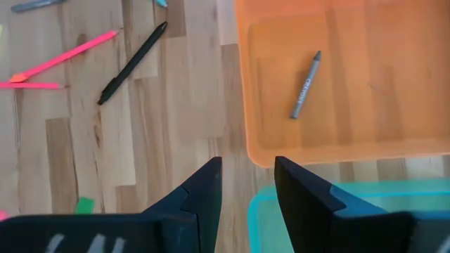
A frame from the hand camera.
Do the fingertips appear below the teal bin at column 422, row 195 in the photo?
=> No.
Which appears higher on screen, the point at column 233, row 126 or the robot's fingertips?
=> The point at column 233, row 126.
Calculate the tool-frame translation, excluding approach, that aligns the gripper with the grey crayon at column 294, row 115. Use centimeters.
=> Right by 6.8 cm, down by 2.9 cm.
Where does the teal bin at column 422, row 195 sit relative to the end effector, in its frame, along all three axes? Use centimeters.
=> Right by 21.9 cm, down by 11.6 cm, forward by 12.8 cm.
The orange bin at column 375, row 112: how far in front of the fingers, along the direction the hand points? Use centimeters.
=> ~16.9 cm.
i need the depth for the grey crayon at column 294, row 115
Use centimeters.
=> ~28.0 cm.
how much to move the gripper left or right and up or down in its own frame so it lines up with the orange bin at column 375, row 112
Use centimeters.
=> Right by 16.7 cm, down by 2.4 cm.
